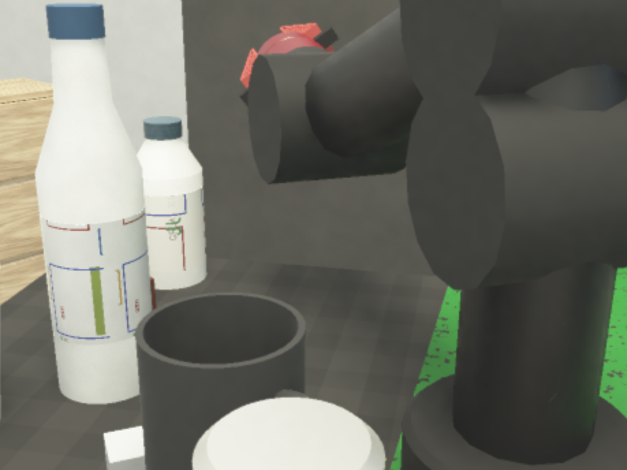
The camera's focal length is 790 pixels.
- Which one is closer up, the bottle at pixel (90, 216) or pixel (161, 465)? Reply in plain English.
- I'd say pixel (161, 465).
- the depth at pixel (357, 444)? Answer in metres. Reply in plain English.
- Approximately 0.217 metres.
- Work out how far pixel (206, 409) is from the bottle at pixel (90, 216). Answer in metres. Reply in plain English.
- Straight line: 0.178 metres.
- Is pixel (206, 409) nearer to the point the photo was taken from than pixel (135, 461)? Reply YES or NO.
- YES
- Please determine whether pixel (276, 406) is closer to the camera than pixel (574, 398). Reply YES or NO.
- YES
